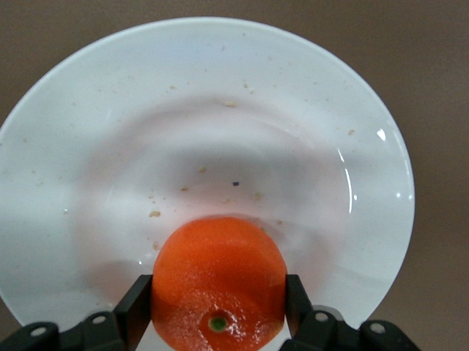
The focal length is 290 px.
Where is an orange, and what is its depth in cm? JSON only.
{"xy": [218, 281], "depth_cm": 12.6}
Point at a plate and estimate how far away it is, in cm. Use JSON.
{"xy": [220, 95], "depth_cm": 14.2}
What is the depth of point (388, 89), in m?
0.168
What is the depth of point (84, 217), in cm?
16.4
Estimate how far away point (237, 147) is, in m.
0.161
